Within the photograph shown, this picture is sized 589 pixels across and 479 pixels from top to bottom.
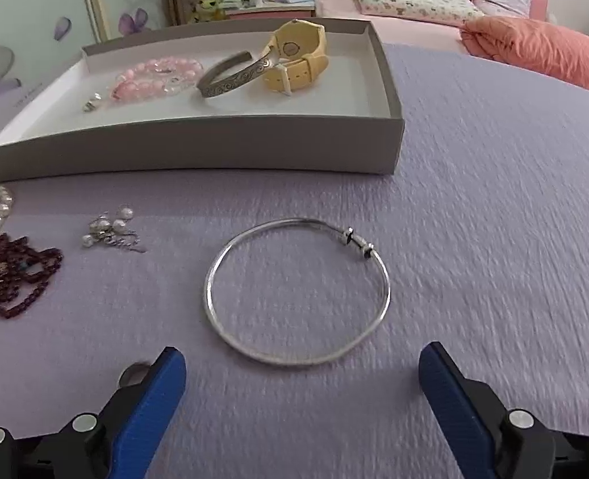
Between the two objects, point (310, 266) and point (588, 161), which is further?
point (588, 161)

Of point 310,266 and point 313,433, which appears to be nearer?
point 313,433

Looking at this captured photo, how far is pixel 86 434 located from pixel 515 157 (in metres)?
0.260

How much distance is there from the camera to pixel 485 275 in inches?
5.46

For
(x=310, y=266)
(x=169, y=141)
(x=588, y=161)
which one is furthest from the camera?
(x=588, y=161)

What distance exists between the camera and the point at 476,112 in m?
0.233

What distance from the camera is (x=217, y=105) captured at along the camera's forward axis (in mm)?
236

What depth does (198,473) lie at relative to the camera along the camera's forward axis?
0.305 feet

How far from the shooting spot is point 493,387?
106 millimetres

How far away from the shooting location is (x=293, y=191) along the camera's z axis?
17.4 centimetres

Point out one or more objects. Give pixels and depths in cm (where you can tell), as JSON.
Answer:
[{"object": "small ring", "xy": [132, 374]}, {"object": "yellow watch", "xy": [296, 54]}, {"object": "engraved grey cuff", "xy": [236, 77], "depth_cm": 22.1}, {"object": "thin silver bangle", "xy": [299, 291]}]

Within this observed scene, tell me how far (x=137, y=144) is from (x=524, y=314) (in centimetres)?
20.9

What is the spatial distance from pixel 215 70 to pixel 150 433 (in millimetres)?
265

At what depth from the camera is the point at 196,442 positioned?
0.100 meters

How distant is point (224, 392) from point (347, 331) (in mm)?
50

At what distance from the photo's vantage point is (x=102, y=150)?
17.8cm

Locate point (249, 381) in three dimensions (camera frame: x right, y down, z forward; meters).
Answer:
(-0.016, 0.049, 0.114)

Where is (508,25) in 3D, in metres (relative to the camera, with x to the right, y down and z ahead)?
(0.714, -0.738, 0.856)
